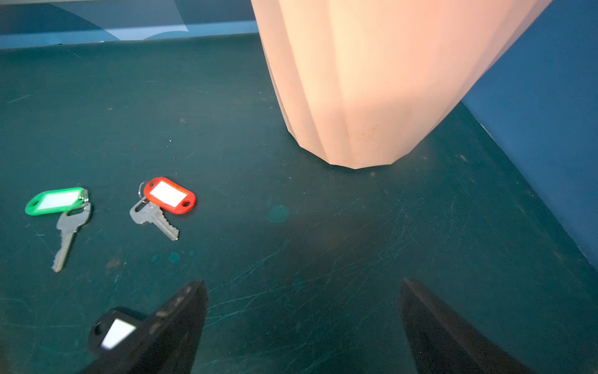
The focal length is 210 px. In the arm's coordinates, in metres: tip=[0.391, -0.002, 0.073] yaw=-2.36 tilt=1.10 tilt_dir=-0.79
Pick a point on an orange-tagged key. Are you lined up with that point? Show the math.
Orange-tagged key: pixel (163, 191)
Spot straight below the gripper: (298, 318)
Error right in the picture ≈ -0.126 m
Error up in the picture ≈ 0.091 m
Picture right, in the arm's axes = (cos(yaw), sin(yaw)) = (cos(-2.36), sin(-2.36)) = (-0.710, -0.704)
Picture up, in the arm's axes = (-sin(yaw), cos(yaw)) = (0.704, -0.710)
Move = error right × picture right + error up × picture up = -0.126 × (-0.710, -0.704) + 0.091 × (0.704, -0.710) = (0.154, 0.024) m
New position = tip + move = (0.391, -0.002) + (0.154, 0.024) = (0.545, 0.022) m
Length of the move = √(0.154² + 0.024²) = 0.156 m
Lined up (within 0.02 m)? 0.156 ≥ 0.02, so no
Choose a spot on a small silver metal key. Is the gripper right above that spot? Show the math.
Small silver metal key: pixel (150, 213)
Spot straight below the gripper: (298, 318)
Error right in the picture ≈ -0.132 m
Error up in the picture ≈ 0.072 m
Picture right, in the arm's axes = (cos(yaw), sin(yaw)) = (cos(-2.36), sin(-2.36)) = (-0.710, -0.704)
Picture up, in the arm's axes = (-sin(yaw), cos(yaw)) = (0.704, -0.710)
Move = error right × picture right + error up × picture up = -0.132 × (-0.710, -0.704) + 0.072 × (0.704, -0.710) = (0.144, 0.042) m
New position = tip + move = (0.391, -0.002) + (0.144, 0.042) = (0.535, 0.040) m
Length of the move = √(0.144² + 0.042²) = 0.150 m
Lined up (within 0.02 m)? 0.150 ≥ 0.02, so no
